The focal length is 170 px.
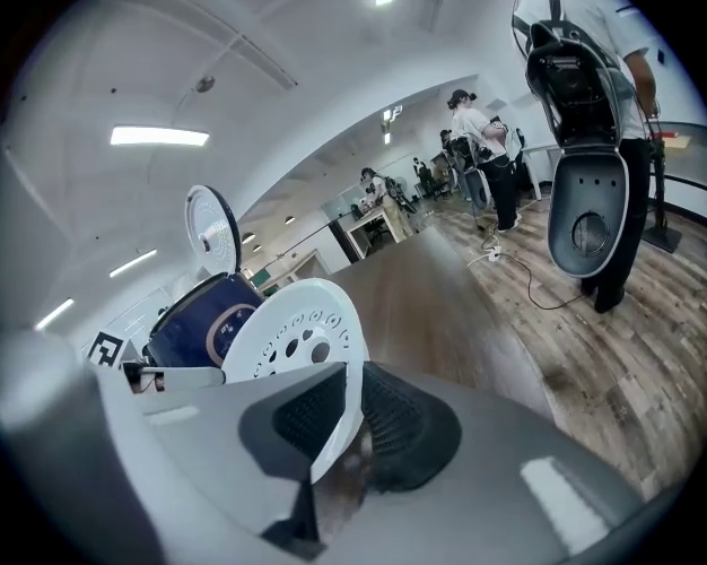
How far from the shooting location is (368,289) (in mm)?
431

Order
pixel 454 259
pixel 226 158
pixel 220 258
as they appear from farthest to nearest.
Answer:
pixel 226 158 → pixel 220 258 → pixel 454 259

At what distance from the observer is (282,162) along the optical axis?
2433 mm

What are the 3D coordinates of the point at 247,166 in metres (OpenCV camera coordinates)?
(-1.972, -2.144, 2.508)

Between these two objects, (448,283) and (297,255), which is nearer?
(448,283)

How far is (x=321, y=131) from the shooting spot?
83.57 inches

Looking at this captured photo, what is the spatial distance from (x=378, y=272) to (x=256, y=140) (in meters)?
3.516

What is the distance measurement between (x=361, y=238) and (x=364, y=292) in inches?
132.09

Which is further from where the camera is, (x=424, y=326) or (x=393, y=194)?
(x=393, y=194)

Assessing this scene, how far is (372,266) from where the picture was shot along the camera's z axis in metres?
0.561

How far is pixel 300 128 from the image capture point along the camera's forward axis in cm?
211.8

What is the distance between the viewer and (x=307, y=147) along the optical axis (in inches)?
89.58

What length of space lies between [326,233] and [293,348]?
9.652ft

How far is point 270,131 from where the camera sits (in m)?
2.159

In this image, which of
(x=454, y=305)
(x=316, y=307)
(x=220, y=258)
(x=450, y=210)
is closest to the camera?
(x=316, y=307)

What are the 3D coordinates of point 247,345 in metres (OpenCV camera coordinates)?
(-0.122, 0.073, 0.174)

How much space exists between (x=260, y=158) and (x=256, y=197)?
0.715 metres

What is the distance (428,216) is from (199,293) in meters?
4.455

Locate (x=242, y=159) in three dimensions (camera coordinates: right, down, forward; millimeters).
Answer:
(-2086, -2278, 2436)

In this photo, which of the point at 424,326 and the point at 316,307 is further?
the point at 424,326

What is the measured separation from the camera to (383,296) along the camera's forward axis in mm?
365

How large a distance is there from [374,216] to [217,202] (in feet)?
9.107

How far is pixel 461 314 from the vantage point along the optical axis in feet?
0.689
